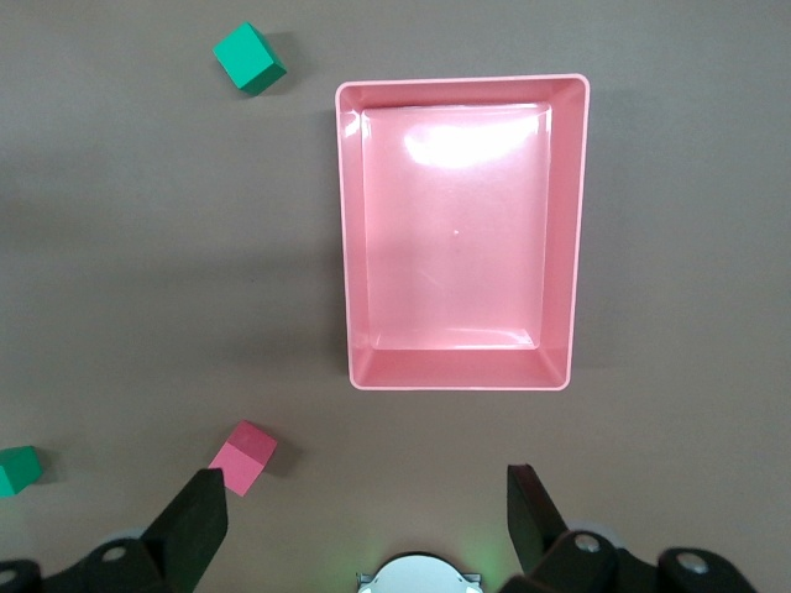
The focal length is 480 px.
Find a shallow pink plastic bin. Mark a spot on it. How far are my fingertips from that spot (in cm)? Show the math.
Where the fingertips would meet: at (366, 472), depth: about 16.4 cm
Shallow pink plastic bin: at (462, 169), depth: about 56.4 cm
Forward = object depth - fingertip depth = 56.4 - 16.4 = 40.0 cm
Right of the fingertips: about 8.7 cm
Down from the fingertips: about -21.2 cm
Straight-line distance = sqrt(forward^2 + right^2 + down^2) = sqrt(40.0^2 + 8.7^2 + (-21.2)^2) = 46.1 cm
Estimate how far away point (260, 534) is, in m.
0.725
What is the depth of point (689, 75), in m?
0.522
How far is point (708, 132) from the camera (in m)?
0.535
